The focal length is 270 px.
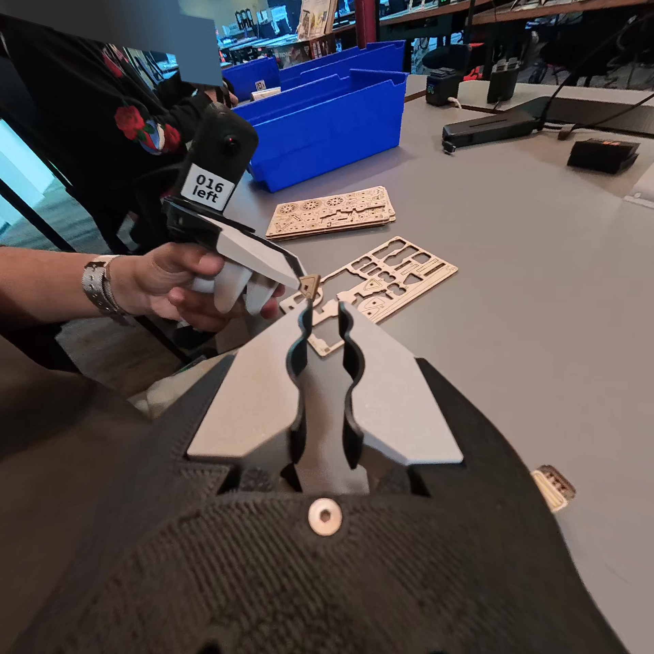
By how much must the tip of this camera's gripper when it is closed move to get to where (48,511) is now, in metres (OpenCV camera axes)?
(-0.168, 0.125, 0.012)

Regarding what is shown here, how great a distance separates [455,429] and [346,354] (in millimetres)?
51

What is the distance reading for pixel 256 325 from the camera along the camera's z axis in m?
0.28

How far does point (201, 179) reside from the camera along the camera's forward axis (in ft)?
0.80

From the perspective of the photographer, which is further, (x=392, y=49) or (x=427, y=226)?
(x=392, y=49)

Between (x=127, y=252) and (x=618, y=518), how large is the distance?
1.51 meters

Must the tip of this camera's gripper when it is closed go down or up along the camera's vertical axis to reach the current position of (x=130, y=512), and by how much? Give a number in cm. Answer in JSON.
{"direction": "down", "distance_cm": 5.1}

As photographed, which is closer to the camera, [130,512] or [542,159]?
[130,512]

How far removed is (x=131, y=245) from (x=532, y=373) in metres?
2.54

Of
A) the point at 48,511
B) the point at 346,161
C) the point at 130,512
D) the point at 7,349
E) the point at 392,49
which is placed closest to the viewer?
the point at 130,512

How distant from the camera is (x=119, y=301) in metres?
0.27

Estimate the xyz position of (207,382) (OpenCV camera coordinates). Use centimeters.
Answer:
(-3.6, 1.7, 8.4)

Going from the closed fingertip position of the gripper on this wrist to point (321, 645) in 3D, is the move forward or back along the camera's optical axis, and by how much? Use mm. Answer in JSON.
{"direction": "back", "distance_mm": 116}

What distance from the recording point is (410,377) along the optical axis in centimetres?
8.6

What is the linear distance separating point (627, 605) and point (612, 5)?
2.03m

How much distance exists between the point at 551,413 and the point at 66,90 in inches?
45.67

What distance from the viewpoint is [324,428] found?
0.20 metres

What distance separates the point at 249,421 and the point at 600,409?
21.9cm

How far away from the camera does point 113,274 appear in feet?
0.84

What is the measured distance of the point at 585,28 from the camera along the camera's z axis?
132.3 centimetres

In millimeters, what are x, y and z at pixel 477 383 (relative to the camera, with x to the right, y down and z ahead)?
(109, 41, 199)

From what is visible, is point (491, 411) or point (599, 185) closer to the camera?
point (491, 411)

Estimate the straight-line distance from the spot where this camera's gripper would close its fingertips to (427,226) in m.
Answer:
0.25

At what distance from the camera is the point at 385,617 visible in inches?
1.55

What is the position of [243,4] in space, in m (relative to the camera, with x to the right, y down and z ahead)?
(-1.381, -5.309, 4.514)

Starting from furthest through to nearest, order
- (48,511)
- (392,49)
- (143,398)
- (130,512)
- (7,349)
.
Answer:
(392,49) > (143,398) > (7,349) > (48,511) > (130,512)

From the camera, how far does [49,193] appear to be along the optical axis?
369.8cm
